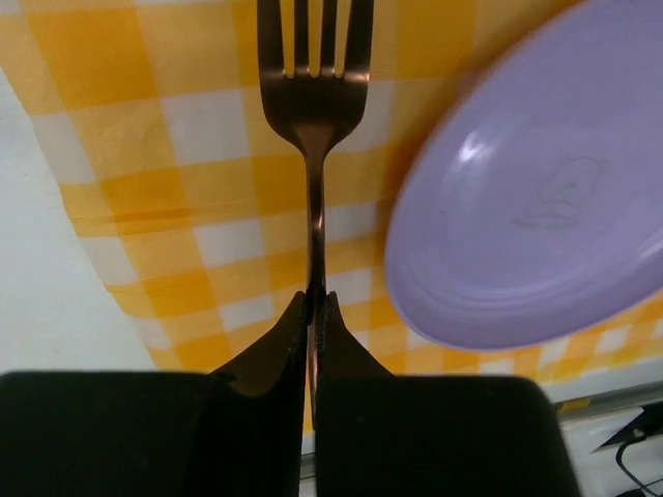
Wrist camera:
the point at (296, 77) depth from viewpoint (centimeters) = 11.3
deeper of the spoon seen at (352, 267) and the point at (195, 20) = Spoon not found
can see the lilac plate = Yes
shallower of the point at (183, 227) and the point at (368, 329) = point at (183, 227)
